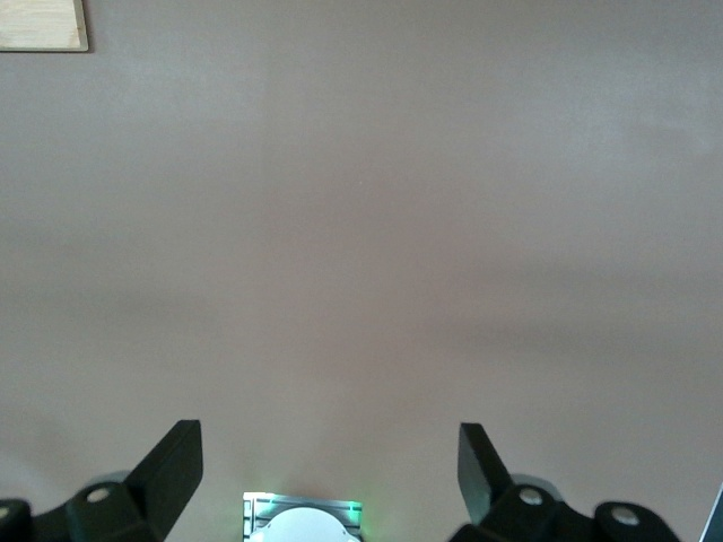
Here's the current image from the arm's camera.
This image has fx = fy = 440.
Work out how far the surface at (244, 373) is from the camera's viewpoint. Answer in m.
The depth is 0.663 m.

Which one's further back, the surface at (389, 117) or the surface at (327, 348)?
The more distant is the surface at (327, 348).

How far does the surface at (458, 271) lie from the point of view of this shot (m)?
The depth is 0.613 m.

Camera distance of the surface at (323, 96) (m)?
About 0.553 m.

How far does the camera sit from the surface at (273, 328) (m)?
Roughly 0.642 m.

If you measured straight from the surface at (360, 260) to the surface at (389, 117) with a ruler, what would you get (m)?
Looks like 0.192 m.

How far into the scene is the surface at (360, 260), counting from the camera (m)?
Close to 0.611 m.

